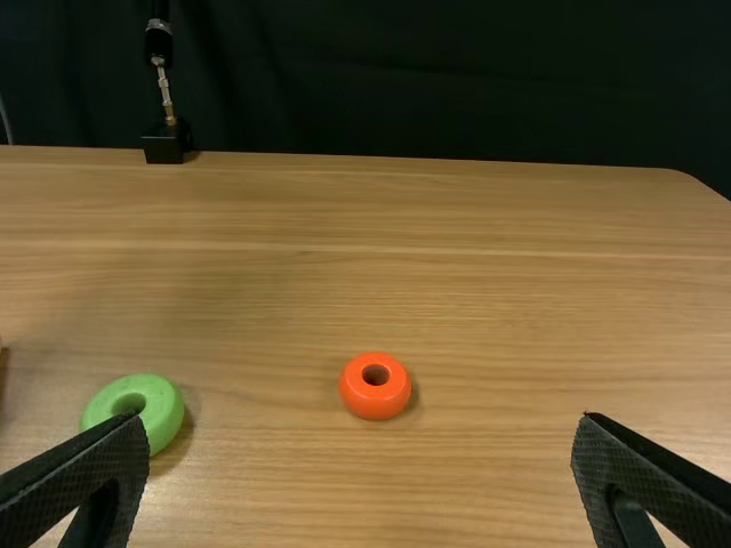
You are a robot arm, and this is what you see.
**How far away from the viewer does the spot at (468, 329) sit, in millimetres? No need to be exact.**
336 millimeters

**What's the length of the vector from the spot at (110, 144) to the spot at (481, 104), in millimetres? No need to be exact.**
597 millimeters

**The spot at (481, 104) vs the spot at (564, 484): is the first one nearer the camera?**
no

